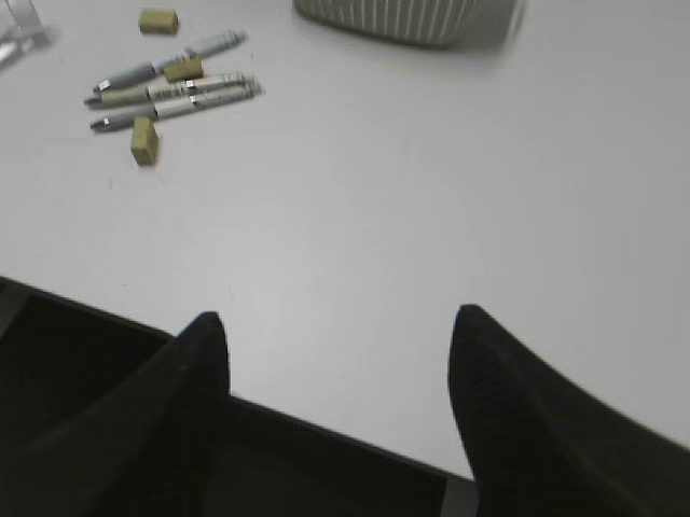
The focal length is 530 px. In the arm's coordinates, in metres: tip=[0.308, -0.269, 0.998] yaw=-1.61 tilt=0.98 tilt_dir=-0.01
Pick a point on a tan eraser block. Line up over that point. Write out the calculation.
Tan eraser block: at (145, 139)
Where the gripper would land: (351, 483)
Offset right in the image ≈ -0.156 m
Offset up in the image ≈ 0.242 m
Image right, in the arm's axes = (cos(yaw), sin(yaw)) = (cos(-1.61), sin(-1.61)) = (-0.039, -0.999)
Image up, in the arm's axes = (-sin(yaw), cos(yaw)) = (0.999, -0.039)
Move = offset right × image right + offset up × image up = -0.156 × (-0.039, -0.999) + 0.242 × (0.999, -0.039) = (0.248, 0.146) m
New position = tip + move = (0.308, -0.269) + (0.248, 0.146) = (0.556, -0.123) m
Distance to move = √(0.248² + 0.146²) = 0.288 m
Already lined up (within 0.02 m)? 0.288 ≥ 0.02, so no
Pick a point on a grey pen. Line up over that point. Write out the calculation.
Grey pen: at (207, 47)
Where the gripper would land: (351, 483)
Offset right in the image ≈ -0.125 m
Offset up in the image ≈ 0.366 m
Image right, in the arm's axes = (cos(yaw), sin(yaw)) = (cos(-1.61), sin(-1.61)) = (-0.039, -0.999)
Image up, in the arm's axes = (-sin(yaw), cos(yaw)) = (0.999, -0.039)
Move = offset right × image right + offset up × image up = -0.125 × (-0.039, -0.999) + 0.366 × (0.999, -0.039) = (0.371, 0.111) m
New position = tip + move = (0.308, -0.269) + (0.371, 0.111) = (0.679, -0.158) m
Distance to move = √(0.371² + 0.111²) = 0.387 m
Already lined up (within 0.02 m)? 0.387 ≥ 0.02, so no
